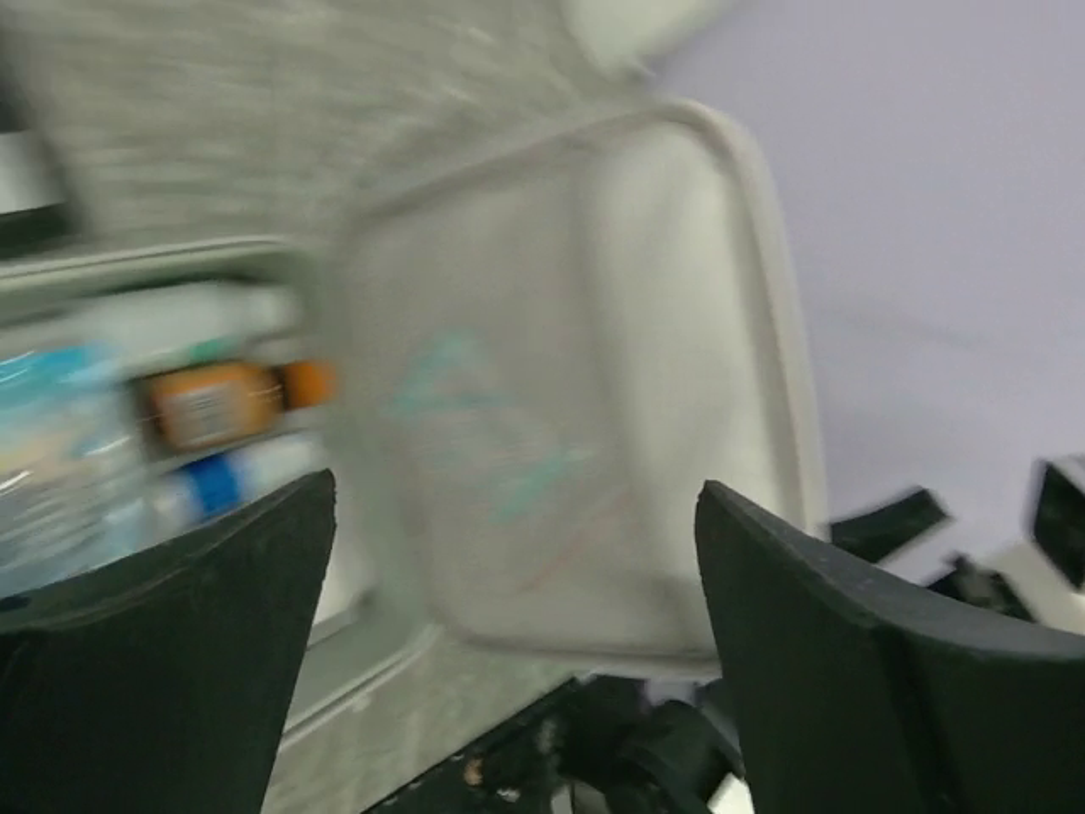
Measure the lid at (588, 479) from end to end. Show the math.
Actual size ~ 25.3 cm
Opposite edges: (531, 133), (620, 668)
Size in the image = sqrt((620 - 531)**2 + (668 - 133)**2) = 542 px
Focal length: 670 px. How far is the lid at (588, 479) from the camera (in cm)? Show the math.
Depth = focal length * actual size / size in the image = 670 * 25.3 / 542 = 31.3 cm
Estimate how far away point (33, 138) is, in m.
0.35
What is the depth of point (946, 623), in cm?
7.2
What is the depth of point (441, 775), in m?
0.50
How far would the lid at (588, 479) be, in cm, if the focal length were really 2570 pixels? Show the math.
Depth = focal length * actual size / size in the image = 2570 * 25.3 / 542 = 120.0 cm
